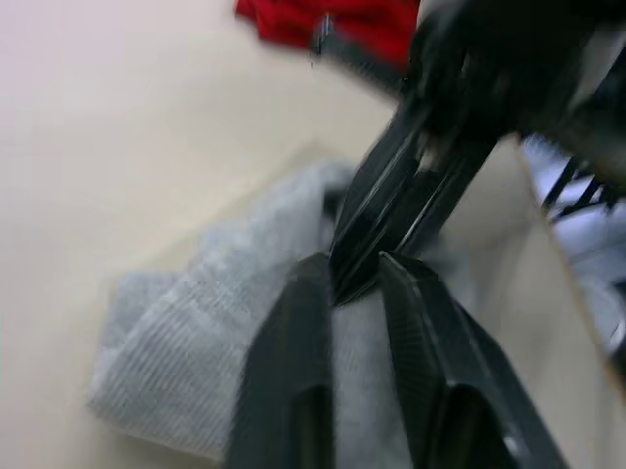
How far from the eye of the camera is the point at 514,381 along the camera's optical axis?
0.061 meters

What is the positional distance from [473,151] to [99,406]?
11.8cm

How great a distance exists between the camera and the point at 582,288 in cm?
16.4

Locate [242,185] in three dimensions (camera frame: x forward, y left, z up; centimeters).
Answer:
(14.5, 2.6, 1.8)

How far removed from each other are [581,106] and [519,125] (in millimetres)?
17

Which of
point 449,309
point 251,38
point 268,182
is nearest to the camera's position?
point 449,309

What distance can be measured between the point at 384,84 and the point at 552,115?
5.5 cm

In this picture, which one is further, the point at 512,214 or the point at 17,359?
the point at 512,214

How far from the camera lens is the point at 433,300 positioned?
0.072m

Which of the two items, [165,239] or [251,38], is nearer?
[165,239]

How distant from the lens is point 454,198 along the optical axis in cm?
11.2

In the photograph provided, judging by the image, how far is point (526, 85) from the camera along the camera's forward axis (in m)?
0.102

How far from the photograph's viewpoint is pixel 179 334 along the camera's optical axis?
0.254 ft

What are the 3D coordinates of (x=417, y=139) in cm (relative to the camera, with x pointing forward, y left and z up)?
(11.3, -3.1, 2.8)

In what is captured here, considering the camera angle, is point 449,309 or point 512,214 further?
point 512,214

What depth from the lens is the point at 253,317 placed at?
0.084 metres

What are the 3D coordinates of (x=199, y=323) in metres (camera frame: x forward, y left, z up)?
(0.080, 0.023, -0.019)

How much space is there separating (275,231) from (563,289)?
0.132 metres

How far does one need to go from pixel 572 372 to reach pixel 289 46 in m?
0.208

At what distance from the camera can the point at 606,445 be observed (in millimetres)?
126

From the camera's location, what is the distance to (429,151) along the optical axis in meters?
0.116

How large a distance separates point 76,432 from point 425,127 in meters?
0.116

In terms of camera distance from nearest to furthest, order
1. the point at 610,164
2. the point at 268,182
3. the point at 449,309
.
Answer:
the point at 449,309 → the point at 610,164 → the point at 268,182
